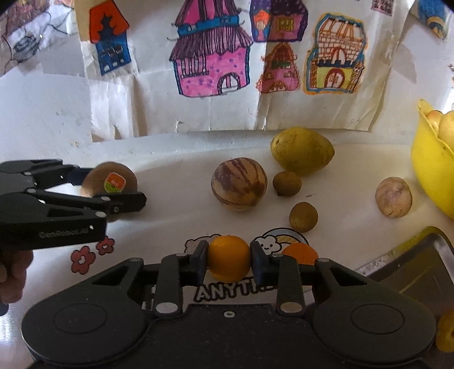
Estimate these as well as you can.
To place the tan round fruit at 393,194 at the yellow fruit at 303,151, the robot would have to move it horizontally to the left in the image.
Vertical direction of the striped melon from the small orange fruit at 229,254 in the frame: up
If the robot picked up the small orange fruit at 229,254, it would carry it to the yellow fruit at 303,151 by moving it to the right in the frame.
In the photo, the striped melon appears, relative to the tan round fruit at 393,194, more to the left.
